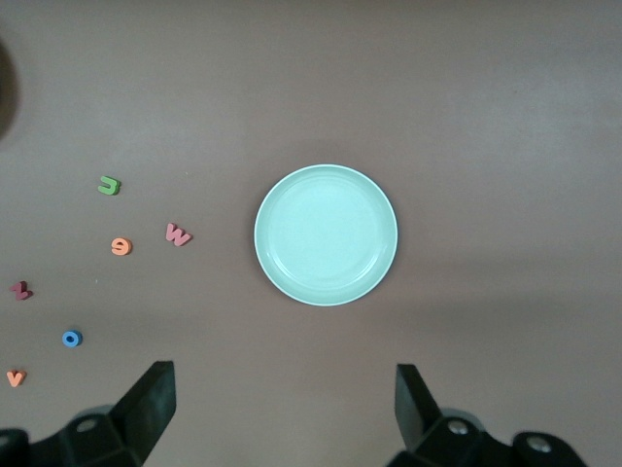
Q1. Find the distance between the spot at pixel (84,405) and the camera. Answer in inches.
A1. 23.3 in.

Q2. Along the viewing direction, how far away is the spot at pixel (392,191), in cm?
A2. 53.6 cm.

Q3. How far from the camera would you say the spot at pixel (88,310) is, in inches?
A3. 22.4 in.

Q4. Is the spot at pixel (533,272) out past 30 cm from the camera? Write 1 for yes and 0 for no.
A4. 1

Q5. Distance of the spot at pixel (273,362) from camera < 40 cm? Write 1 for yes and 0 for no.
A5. 0

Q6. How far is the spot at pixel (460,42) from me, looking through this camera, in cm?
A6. 50.6 cm.

